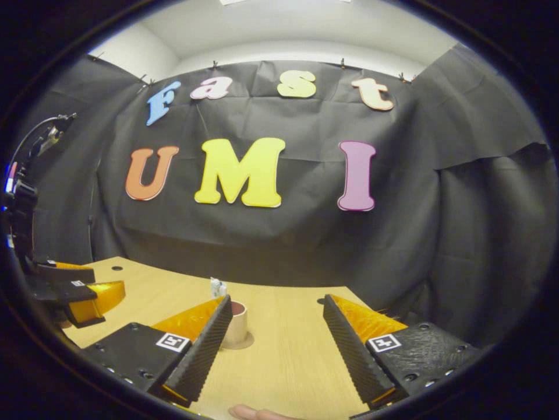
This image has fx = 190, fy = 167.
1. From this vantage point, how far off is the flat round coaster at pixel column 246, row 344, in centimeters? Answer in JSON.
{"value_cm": 31}
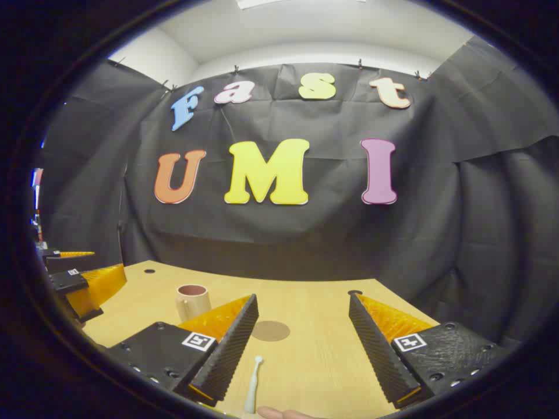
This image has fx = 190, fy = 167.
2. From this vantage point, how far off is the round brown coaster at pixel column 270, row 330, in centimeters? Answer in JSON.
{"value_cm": 36}
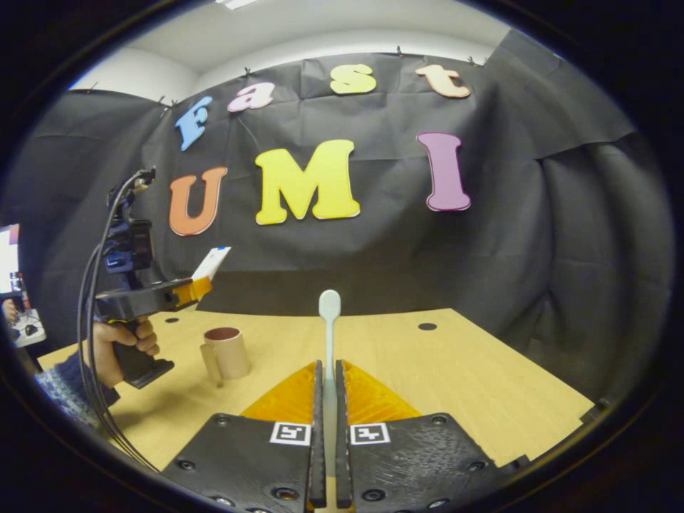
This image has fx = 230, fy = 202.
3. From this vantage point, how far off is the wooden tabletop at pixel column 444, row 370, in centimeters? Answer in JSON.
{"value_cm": 35}
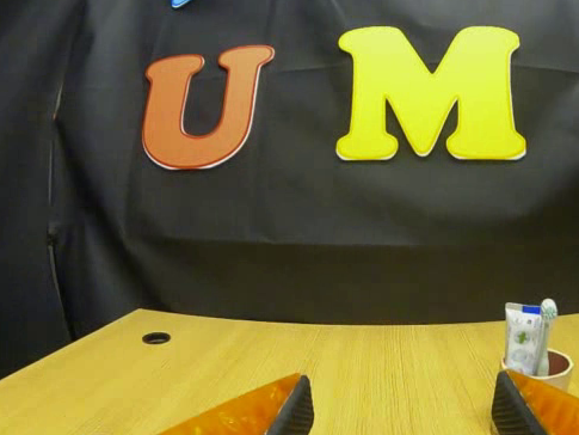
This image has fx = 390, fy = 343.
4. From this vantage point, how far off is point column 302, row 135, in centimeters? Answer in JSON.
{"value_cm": 57}
